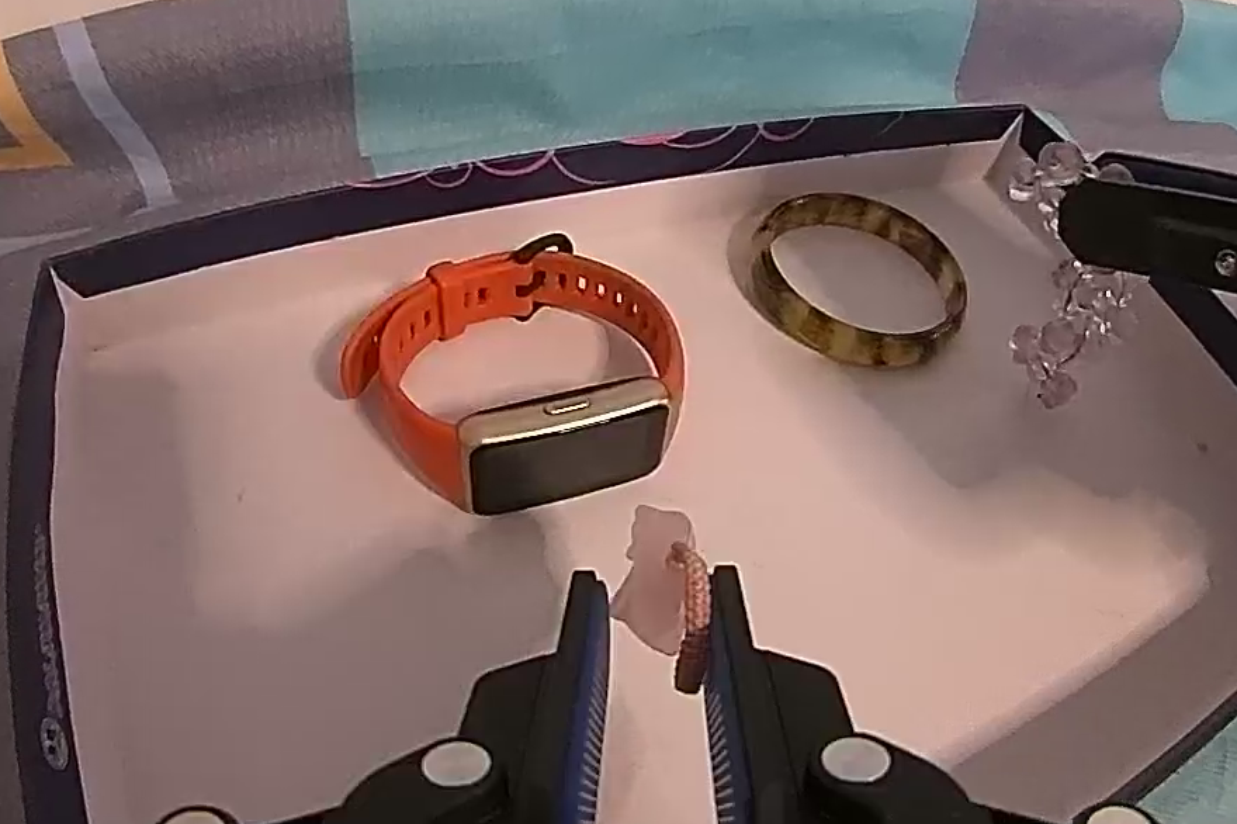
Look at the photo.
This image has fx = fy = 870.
For the orange smartwatch, the width is 65 mm.
The orange smartwatch sits 164 mm from the camera.
